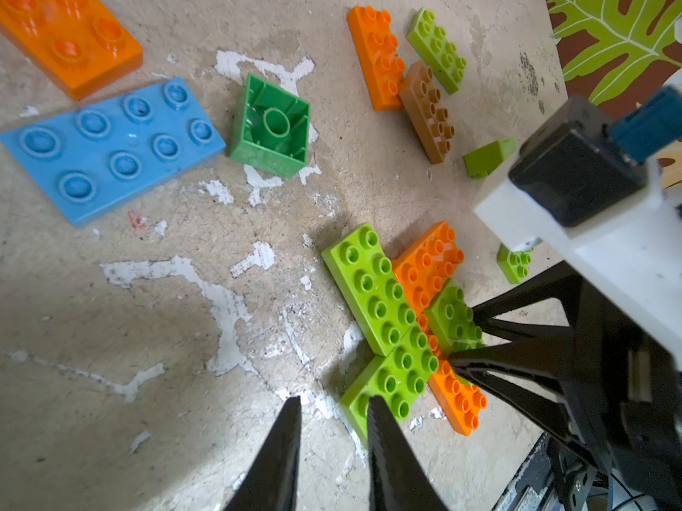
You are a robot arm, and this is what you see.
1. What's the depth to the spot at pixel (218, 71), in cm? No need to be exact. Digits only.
14
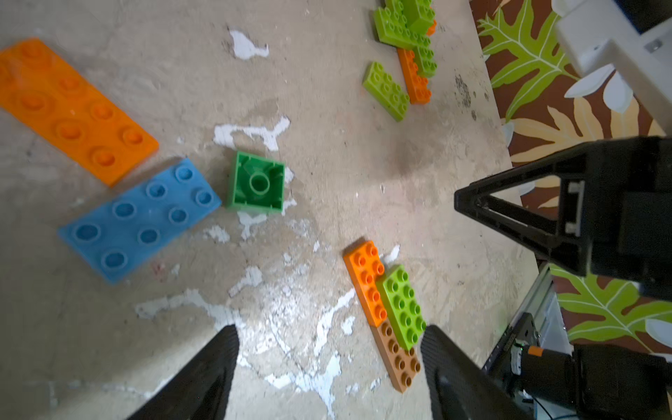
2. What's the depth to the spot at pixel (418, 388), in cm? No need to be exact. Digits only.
24
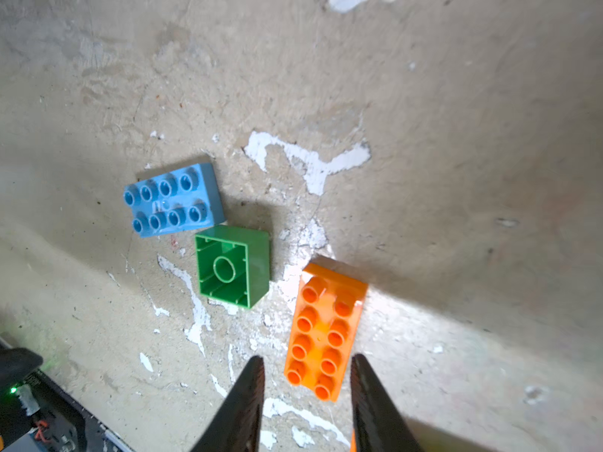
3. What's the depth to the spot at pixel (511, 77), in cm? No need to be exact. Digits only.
8
